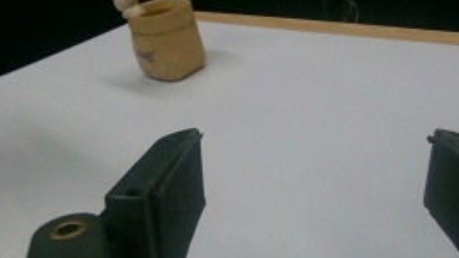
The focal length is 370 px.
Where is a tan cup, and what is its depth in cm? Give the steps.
Location: (166, 32)
Edge pixels: (134, 49), (199, 31)
Size in the image = sqrt((199 - 134)^2 + (49 - 31)^2) = 67 px
Real size ≈ 7.7 cm
Distance from the camera = focal length * real size / size in the image = 370 * 7.7 / 67 = 42.5 cm
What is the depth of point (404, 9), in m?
1.683
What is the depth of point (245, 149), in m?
0.296
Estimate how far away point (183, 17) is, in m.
0.399
